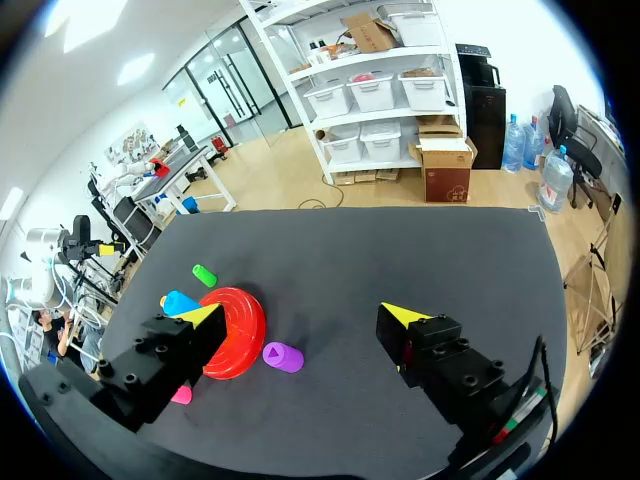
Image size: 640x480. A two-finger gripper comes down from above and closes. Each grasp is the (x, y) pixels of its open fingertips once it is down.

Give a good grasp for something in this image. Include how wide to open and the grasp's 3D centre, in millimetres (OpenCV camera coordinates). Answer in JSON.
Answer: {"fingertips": [[278, 376], [293, 340]], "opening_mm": 54, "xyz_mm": [-28, 162, 239]}

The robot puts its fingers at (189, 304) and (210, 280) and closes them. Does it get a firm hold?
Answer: No

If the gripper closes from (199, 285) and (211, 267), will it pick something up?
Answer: Yes

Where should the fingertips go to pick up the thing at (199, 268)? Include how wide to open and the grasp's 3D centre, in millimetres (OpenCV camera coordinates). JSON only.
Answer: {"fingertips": [[199, 285], [212, 268]], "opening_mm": 47, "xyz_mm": [-216, 91, 406]}

